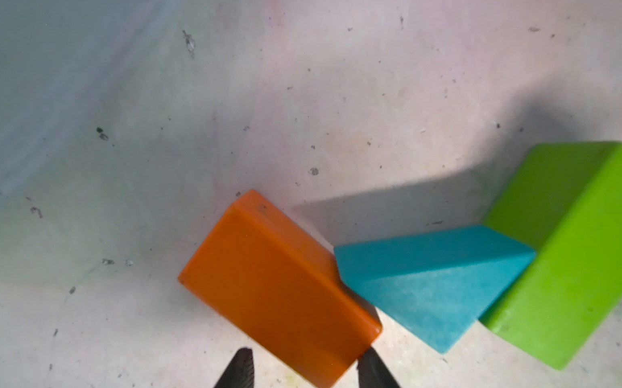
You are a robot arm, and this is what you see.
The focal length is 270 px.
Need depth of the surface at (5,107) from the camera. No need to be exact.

10 cm

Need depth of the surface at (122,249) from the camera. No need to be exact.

11 cm

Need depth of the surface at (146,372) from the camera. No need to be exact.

12 cm

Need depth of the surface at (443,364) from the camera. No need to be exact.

12 cm

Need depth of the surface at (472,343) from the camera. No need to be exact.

12 cm

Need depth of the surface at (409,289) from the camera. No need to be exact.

8 cm

